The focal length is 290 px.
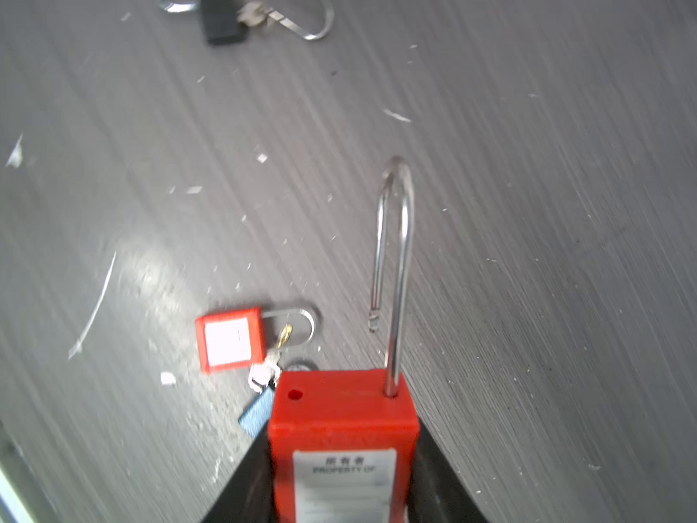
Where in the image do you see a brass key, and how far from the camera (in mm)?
(283, 334), 235 mm

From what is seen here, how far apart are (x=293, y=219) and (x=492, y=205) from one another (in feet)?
0.57

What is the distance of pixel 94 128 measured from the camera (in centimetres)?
21.9

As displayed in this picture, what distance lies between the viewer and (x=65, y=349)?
216mm

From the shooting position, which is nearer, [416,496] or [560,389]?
[416,496]

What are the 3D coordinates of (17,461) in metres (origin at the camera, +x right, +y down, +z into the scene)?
(-0.252, 0.142, 0.213)

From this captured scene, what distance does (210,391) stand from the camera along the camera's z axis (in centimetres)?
22.9

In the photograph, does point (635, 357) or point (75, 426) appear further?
point (635, 357)

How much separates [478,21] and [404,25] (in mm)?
67

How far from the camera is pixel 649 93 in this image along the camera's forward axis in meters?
0.28

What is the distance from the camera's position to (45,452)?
21.5cm

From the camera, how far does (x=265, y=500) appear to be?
2.97 inches

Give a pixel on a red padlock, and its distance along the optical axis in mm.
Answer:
(343, 435), 72 mm

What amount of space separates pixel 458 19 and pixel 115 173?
304 millimetres

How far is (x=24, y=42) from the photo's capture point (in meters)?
0.21

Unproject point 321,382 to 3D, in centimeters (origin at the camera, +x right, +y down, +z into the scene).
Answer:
(-0.8, 3.3, 8.4)

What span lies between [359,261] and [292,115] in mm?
123

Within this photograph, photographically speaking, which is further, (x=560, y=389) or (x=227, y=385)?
(x=560, y=389)

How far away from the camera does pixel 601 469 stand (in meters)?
0.27
